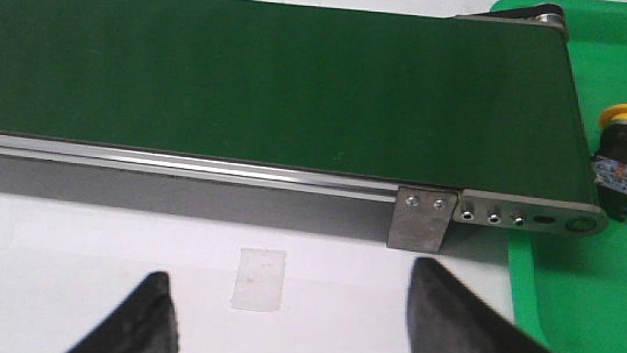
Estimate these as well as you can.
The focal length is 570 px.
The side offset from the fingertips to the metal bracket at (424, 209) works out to 3.1 in right.
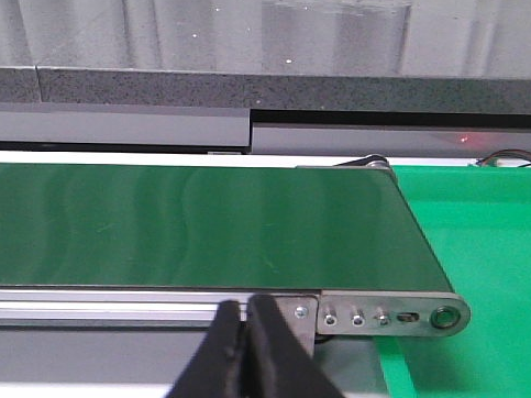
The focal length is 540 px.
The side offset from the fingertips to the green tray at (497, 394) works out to 5.7 in right.
